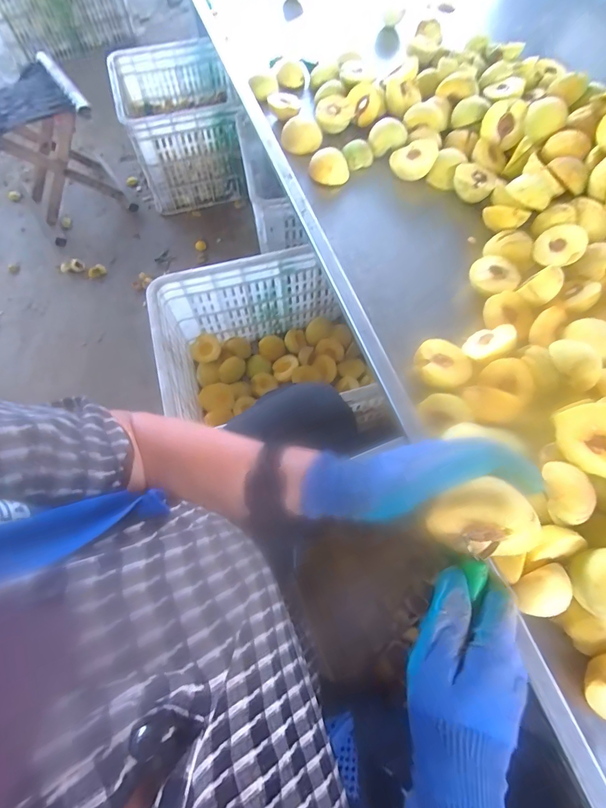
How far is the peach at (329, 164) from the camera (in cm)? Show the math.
Opposite edges: (308, 168), (348, 168)
True span ≈ 7.2 cm
Span in the image = 348 - 308 = 40 px
Focal length ≈ 390 px
Distance = focal length * true span / span in the image = 390 * 7.2 / 40 = 70.2 cm
